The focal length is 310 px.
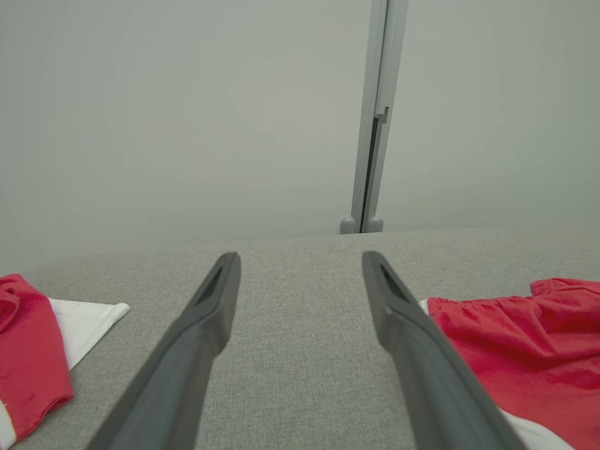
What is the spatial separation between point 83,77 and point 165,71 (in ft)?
0.505

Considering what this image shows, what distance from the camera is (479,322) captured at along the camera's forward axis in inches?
7.99

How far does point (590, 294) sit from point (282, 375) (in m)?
0.234

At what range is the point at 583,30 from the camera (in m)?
0.628

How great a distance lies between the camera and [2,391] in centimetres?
20.3

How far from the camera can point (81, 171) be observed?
0.662 meters

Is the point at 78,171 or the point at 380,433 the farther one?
the point at 78,171

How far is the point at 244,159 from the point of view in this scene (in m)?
0.694

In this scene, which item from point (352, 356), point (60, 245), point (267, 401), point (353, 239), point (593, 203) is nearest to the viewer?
point (267, 401)

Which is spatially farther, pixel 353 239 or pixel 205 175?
pixel 205 175

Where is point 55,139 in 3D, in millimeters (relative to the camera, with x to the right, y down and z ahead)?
(-497, -175, 627)

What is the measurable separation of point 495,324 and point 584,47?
2.671 ft

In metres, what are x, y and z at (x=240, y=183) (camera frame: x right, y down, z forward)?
(-0.136, -0.097, 0.717)

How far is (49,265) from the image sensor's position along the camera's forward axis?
418 millimetres

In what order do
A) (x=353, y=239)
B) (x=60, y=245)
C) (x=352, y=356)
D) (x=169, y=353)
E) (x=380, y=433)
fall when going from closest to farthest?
(x=169, y=353) < (x=380, y=433) < (x=352, y=356) < (x=353, y=239) < (x=60, y=245)

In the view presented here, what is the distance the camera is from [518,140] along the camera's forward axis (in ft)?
2.410

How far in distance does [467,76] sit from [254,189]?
533 mm

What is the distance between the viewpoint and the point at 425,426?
0.059 m

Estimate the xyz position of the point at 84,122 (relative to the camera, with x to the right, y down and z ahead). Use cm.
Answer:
(-43.1, -20.6, 62.0)

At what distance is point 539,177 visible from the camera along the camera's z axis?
0.788m

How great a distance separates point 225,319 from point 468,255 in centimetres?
38.9

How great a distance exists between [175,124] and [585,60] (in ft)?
3.018

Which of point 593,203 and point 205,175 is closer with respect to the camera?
point 205,175
